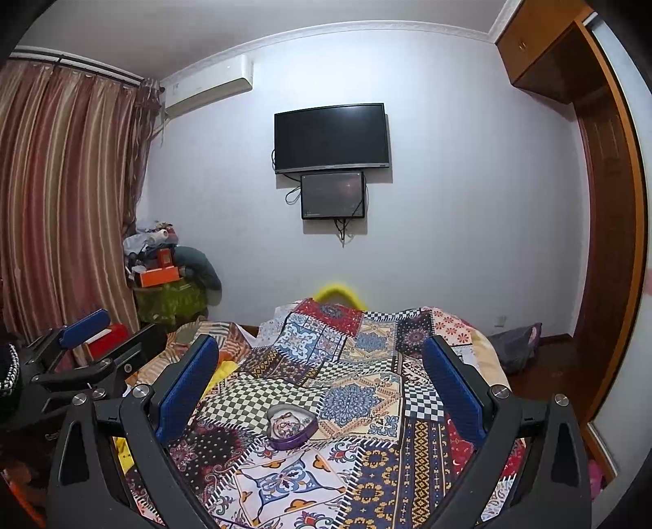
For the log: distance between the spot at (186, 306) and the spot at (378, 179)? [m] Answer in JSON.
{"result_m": 1.58}

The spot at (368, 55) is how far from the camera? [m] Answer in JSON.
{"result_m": 1.30}

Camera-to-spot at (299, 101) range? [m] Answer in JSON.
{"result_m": 1.48}

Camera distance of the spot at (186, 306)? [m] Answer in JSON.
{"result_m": 1.64}

